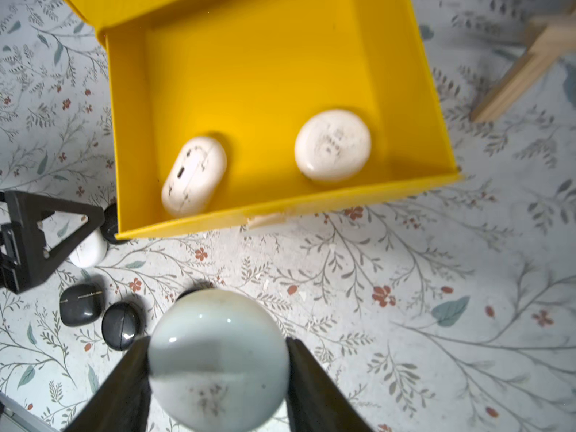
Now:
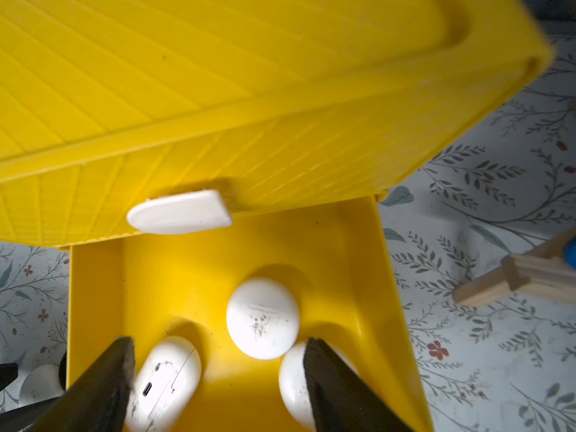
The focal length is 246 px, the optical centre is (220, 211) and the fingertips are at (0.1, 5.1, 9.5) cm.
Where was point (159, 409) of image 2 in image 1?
[193, 185]
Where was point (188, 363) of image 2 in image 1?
[215, 148]
